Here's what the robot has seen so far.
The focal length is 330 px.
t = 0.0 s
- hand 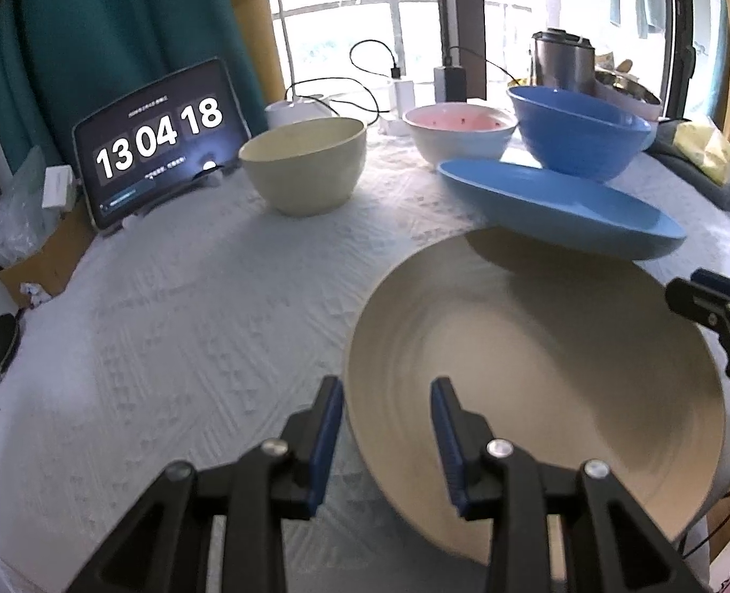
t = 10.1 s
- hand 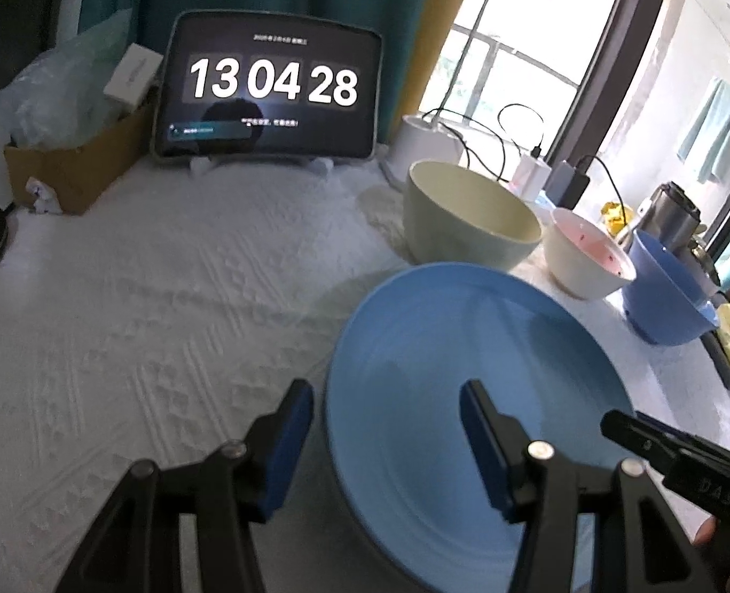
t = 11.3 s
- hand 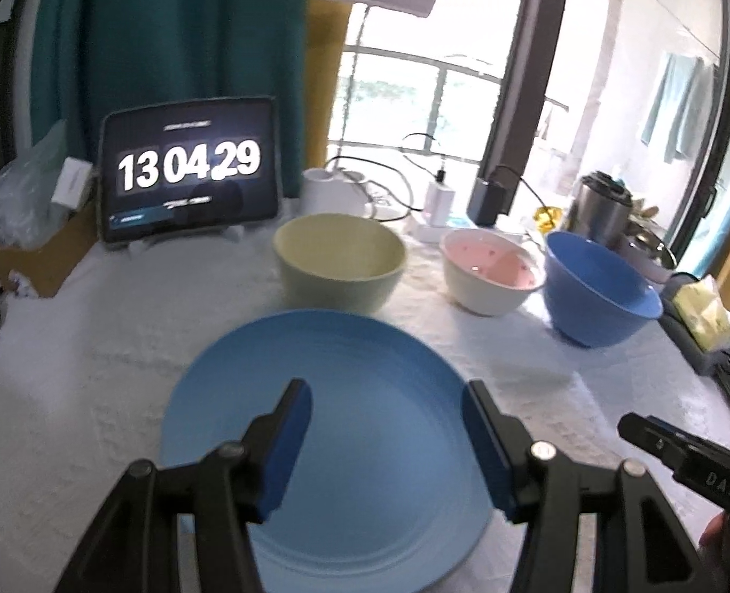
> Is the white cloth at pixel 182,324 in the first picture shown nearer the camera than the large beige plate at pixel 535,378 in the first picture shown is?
no
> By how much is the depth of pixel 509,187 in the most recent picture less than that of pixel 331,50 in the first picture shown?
92.9 centimetres
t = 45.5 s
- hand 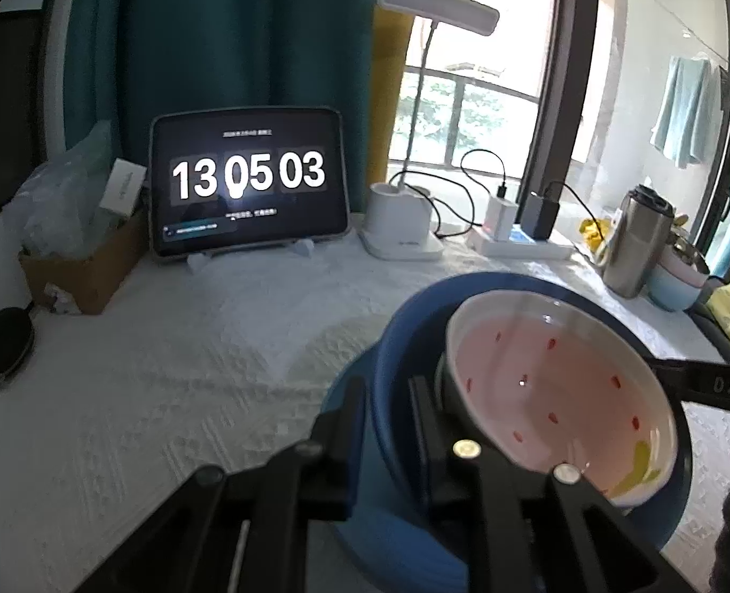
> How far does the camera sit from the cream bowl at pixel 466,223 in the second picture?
19.8 centimetres
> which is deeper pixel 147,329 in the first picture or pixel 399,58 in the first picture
pixel 399,58 in the first picture
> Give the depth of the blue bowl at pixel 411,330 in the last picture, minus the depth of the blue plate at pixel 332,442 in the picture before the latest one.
-5.4 centimetres
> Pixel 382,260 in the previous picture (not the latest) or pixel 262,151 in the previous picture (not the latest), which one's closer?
pixel 382,260 in the previous picture (not the latest)
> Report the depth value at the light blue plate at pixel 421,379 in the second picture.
16.3 centimetres
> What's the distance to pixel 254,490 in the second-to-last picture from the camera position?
6.4 centimetres
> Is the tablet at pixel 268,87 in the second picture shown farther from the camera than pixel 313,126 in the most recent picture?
no
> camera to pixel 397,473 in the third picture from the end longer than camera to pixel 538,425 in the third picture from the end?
no
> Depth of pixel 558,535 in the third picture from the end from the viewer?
4.4 centimetres
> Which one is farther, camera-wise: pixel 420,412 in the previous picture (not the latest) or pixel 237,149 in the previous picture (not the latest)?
pixel 237,149 in the previous picture (not the latest)
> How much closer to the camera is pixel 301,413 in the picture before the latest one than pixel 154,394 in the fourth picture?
9.6 centimetres
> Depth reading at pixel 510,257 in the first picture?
19.2 centimetres
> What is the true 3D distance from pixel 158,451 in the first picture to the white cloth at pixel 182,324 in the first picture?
9.5 centimetres
